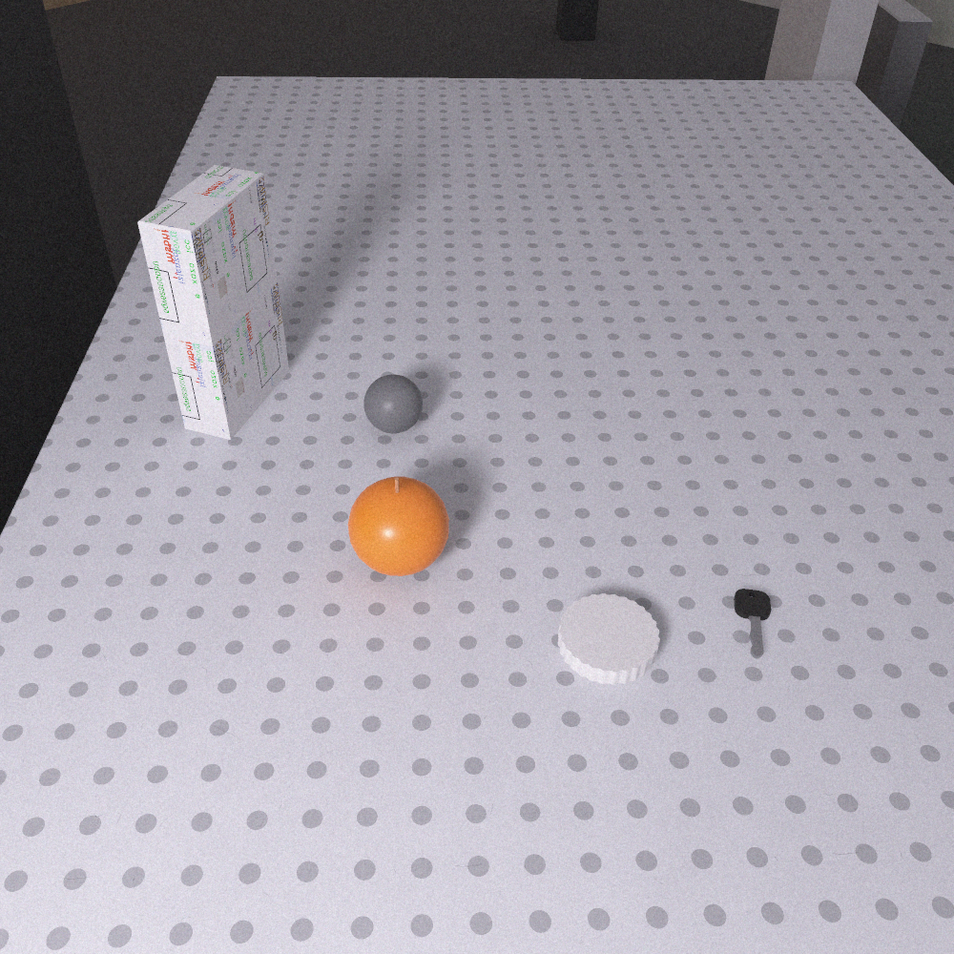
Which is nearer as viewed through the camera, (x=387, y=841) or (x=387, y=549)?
(x=387, y=841)

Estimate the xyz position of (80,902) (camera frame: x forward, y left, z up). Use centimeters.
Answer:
(43.6, 18.2, -19.5)

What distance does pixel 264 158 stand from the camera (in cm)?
106.2

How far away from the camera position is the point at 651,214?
0.979 meters

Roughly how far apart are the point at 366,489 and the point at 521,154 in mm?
647

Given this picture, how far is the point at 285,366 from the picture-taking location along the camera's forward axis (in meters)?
0.746

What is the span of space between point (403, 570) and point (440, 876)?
181 mm

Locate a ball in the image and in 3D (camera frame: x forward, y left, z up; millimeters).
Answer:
(393,404), at (669, 59, 51)

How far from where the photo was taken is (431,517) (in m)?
0.564

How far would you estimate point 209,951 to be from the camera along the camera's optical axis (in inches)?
16.56

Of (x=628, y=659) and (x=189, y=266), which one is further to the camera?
(x=189, y=266)

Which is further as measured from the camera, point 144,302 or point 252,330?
point 144,302

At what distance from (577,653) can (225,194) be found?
370 millimetres

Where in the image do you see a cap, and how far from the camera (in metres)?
(608,638), 0.543 metres

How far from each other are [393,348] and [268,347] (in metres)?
0.113

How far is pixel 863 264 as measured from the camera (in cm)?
90.8

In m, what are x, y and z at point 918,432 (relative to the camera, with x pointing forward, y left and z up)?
(0.713, -0.331, 0.033)

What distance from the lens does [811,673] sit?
1.781ft

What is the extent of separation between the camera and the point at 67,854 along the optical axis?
45.3cm
